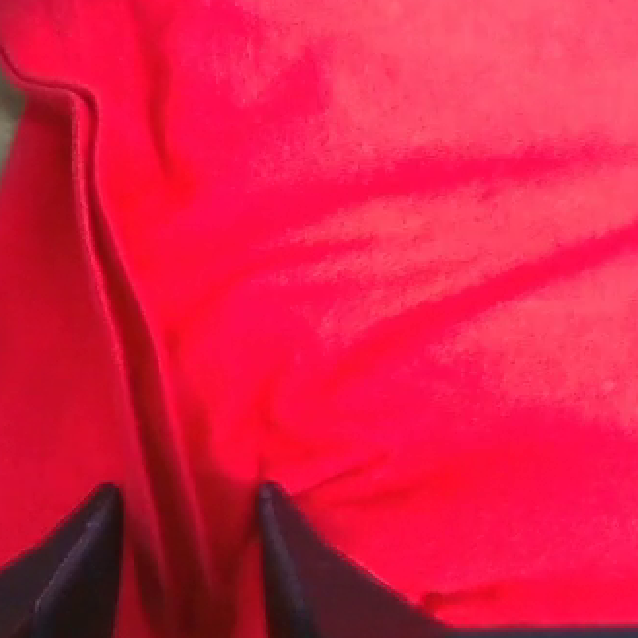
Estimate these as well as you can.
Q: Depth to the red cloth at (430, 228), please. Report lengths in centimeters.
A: Approx. 15.3 centimeters
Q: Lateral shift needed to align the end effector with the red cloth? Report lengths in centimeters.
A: Right by 4.9 centimeters
